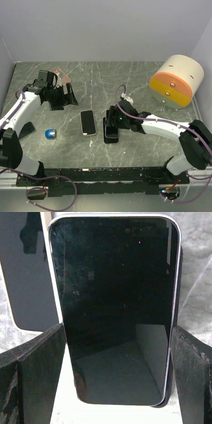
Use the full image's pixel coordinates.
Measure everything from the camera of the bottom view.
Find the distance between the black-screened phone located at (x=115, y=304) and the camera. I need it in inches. Depth: 5 in.
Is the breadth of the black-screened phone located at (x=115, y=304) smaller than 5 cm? No
